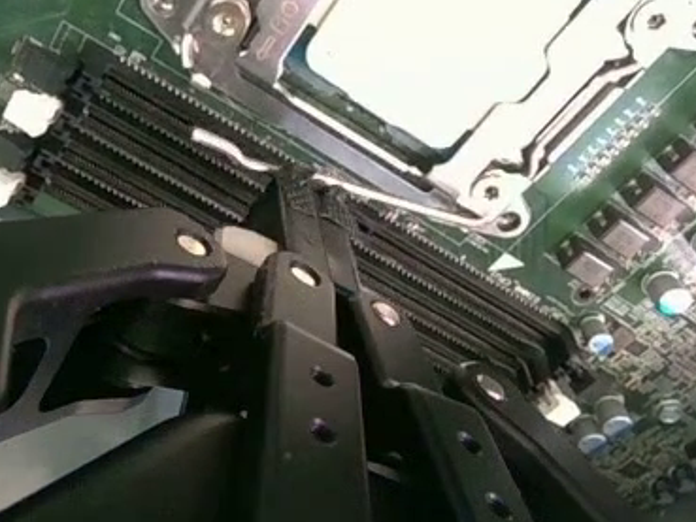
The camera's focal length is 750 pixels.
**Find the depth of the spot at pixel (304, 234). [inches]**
5.3 in.

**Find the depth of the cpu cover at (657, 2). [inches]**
5.9 in.

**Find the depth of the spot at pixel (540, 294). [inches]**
7.8 in.

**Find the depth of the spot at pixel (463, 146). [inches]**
6.5 in.

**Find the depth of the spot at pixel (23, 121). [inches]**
5.6 in.

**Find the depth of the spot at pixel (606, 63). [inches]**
6.3 in.

